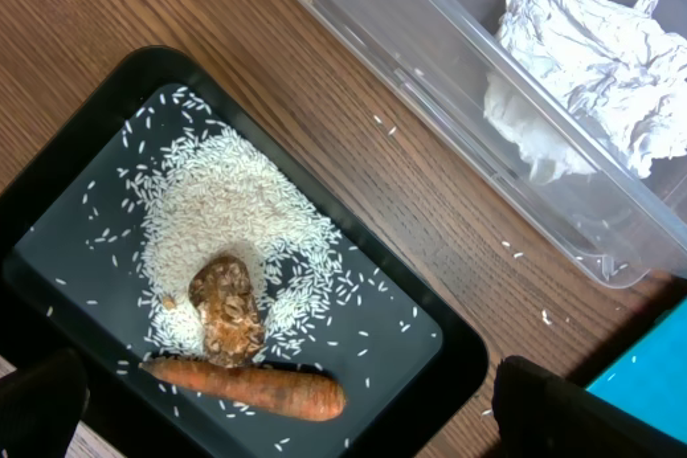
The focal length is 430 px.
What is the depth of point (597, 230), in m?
0.28
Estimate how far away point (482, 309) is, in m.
0.29
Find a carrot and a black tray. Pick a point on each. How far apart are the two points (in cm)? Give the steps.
Carrot: at (303, 396), depth ≈ 25.7 cm
Black tray: at (3, 265), depth ≈ 26.0 cm
Gap across the image ≈ 19.9 cm
Depth gap = 26.0 − 25.7 = 0.3 cm
Total distance = √(gap across the image² + depth gap²) = √(19.9² + 0.3²) = 19.9 cm
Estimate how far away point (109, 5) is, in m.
0.26
